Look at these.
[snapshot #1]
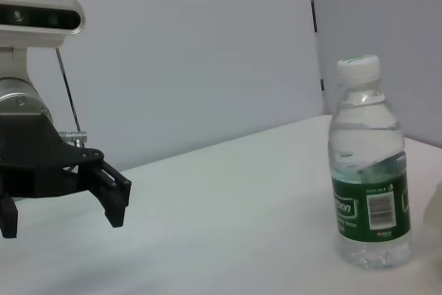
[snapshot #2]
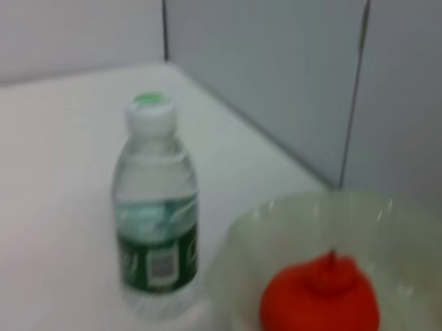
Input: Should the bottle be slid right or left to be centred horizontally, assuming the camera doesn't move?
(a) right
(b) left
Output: a
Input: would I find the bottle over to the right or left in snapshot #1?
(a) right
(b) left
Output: a
